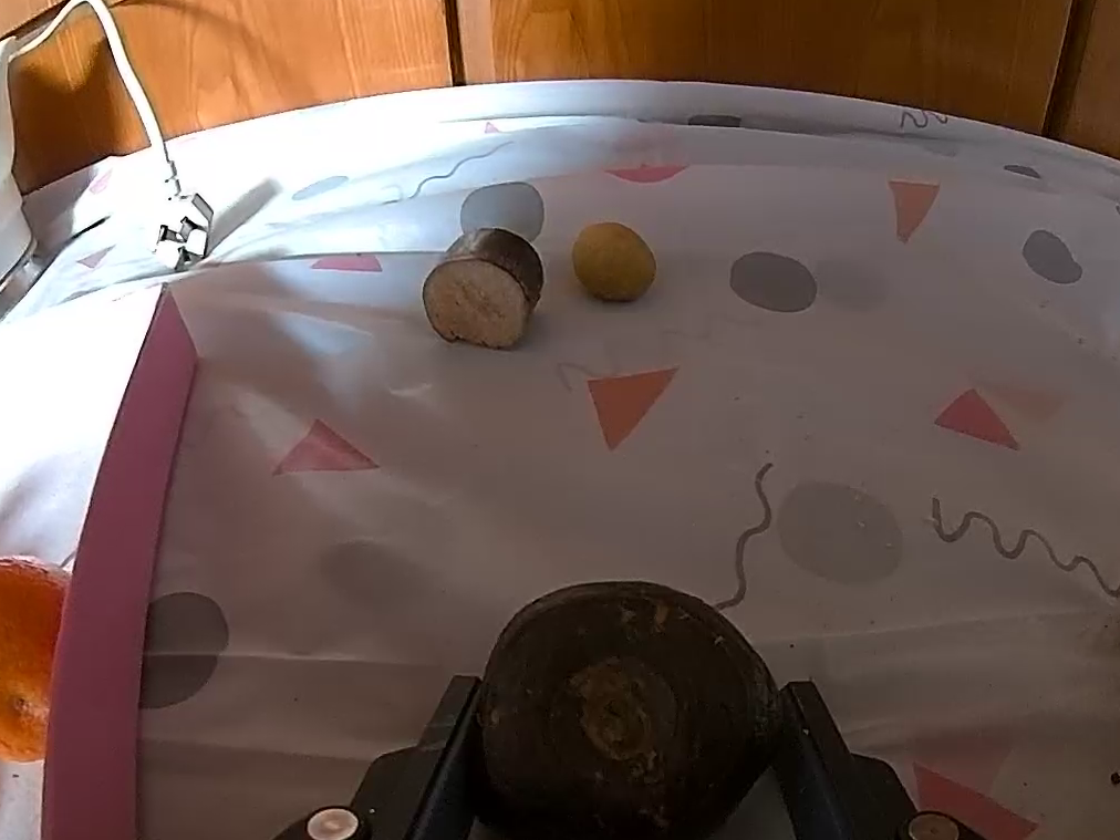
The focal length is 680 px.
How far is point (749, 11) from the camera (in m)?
0.302
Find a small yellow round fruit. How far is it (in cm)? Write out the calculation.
Pixel: (614, 260)
Opposite edges: (572, 262), (655, 262)
Size in pixels = 655 - 572 = 83 px
Real size ≈ 2.7 cm
Depth = focal length × real size / size in pixels = 680 × 2.7 / 83 = 22.1 cm
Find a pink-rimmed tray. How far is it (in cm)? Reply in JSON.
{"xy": [120, 545], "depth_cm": 11.5}
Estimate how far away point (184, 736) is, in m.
0.107
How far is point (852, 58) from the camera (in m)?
0.322
